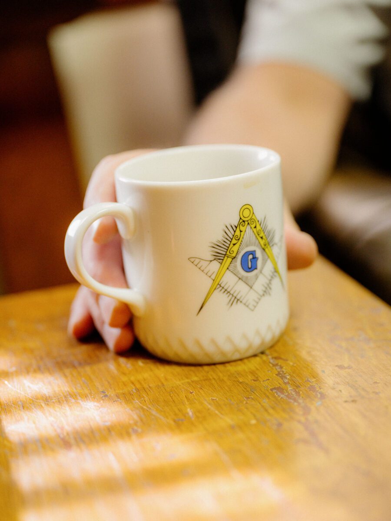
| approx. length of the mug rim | 0.081 metres |
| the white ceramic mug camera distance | 0.381 metres |
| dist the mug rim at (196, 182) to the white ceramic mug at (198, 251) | 0.032 metres |
